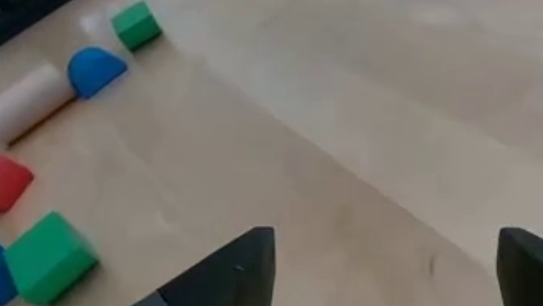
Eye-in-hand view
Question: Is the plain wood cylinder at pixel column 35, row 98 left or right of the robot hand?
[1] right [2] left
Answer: [2] left

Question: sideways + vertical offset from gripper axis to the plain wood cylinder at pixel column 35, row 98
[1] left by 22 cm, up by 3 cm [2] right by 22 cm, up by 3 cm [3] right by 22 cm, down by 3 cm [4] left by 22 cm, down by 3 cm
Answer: [4] left by 22 cm, down by 3 cm

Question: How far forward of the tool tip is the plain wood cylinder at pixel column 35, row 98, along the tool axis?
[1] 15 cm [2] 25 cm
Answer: [2] 25 cm

